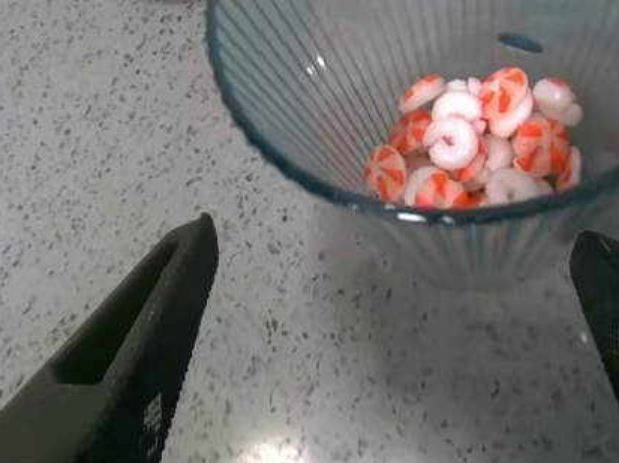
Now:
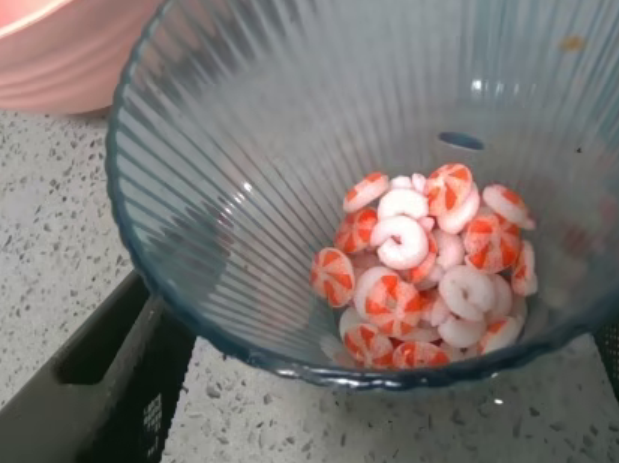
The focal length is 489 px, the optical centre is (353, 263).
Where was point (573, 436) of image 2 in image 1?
hidden
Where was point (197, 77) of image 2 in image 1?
out of view
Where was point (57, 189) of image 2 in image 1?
[131, 62]
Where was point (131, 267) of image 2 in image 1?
[200, 136]
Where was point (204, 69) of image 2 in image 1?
out of view
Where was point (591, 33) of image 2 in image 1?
out of view
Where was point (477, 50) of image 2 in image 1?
out of view
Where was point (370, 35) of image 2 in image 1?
out of view
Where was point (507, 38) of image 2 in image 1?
out of view
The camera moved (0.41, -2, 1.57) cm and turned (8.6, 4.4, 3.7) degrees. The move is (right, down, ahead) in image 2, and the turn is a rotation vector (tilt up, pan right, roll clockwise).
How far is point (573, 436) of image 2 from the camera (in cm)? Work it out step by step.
Match in image 1: hidden, so can't triangulate
Depth ≈ 14.3 cm
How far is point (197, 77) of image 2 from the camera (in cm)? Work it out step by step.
Match in image 1: out of view, so can't triangulate
Depth ≈ 11.4 cm
